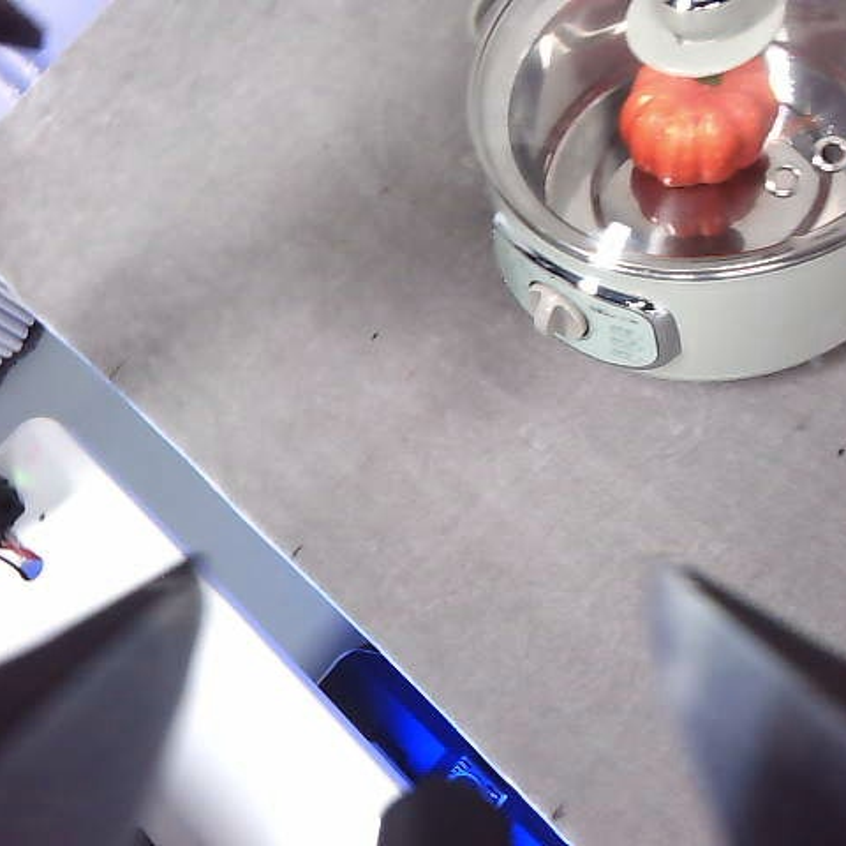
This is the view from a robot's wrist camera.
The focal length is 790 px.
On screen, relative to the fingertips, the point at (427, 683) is lower.
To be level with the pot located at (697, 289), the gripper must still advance 246 mm.
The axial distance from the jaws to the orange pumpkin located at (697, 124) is 339 mm.
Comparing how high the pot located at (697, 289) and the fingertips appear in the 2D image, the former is higher.
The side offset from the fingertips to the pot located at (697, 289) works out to 123 mm right.
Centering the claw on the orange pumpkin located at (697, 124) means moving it 144 mm right and 66 mm up.
